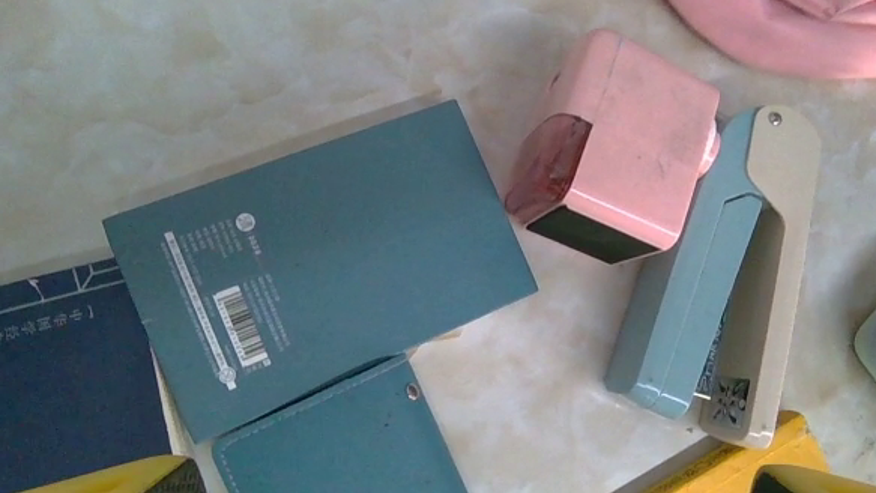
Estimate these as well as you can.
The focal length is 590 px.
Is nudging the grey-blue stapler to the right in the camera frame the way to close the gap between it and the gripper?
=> no
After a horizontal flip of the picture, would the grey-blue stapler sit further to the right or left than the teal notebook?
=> left
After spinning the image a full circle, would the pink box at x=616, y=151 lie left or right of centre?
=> right
